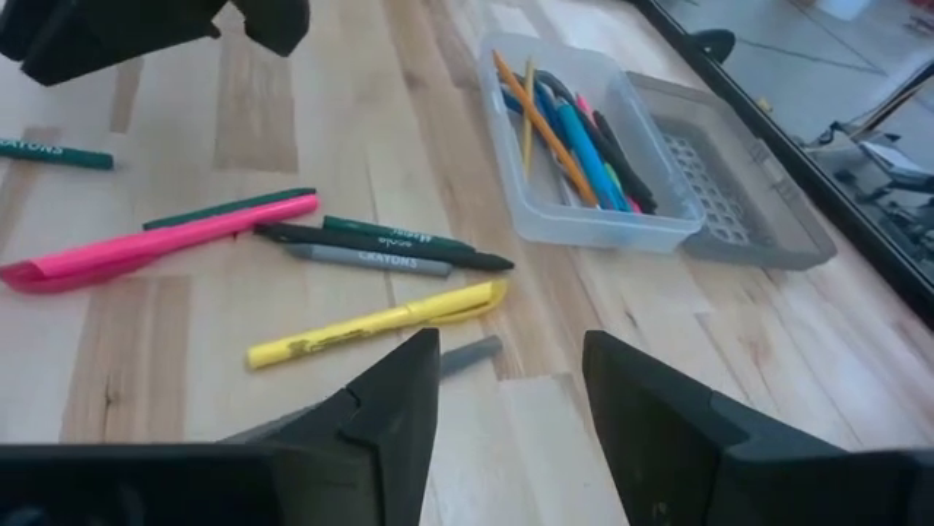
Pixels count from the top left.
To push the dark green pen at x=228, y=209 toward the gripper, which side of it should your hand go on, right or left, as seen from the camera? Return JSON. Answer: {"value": "left"}
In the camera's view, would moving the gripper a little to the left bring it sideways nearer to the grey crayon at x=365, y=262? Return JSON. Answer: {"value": "yes"}
